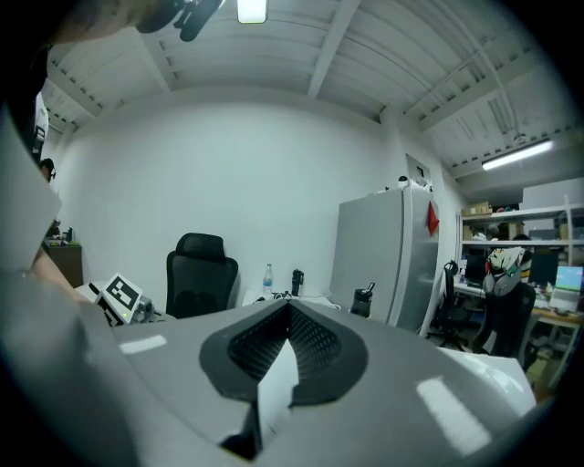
The camera is separated from the spot at pixel (243, 136) by 100.1 cm.
The camera is separated from the spot at pixel (359, 135) by 119.9 cm.
The camera is separated from the spot at pixel (346, 129) by 117.4 cm.
The camera is separated from the spot at pixel (338, 115) by 117.0 cm.
The camera is separated from the spot at pixel (208, 159) by 94.8 cm.
The camera is separated from the spot at pixel (214, 202) by 95.1 cm.
